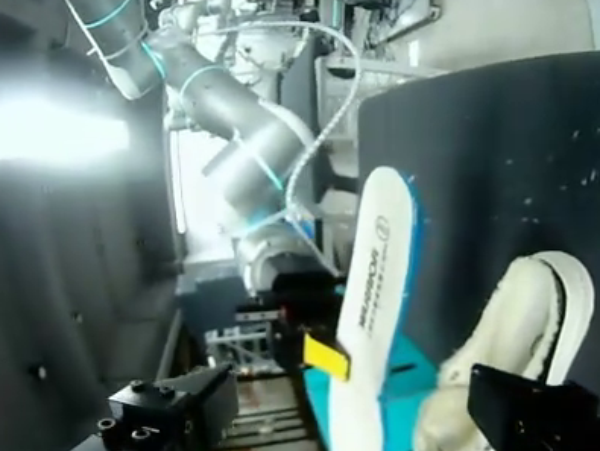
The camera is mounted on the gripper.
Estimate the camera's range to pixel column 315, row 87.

The camera is 118.7 centimetres from pixel column 315, row 87.

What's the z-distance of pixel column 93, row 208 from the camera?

It's roughly 376.4 centimetres from the lens.

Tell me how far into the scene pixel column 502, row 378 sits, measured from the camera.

Somewhere near 7.7 centimetres.

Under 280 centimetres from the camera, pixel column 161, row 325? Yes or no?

no

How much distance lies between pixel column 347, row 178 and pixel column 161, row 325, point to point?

I get 478.3 centimetres.

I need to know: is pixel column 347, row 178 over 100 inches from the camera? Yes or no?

no

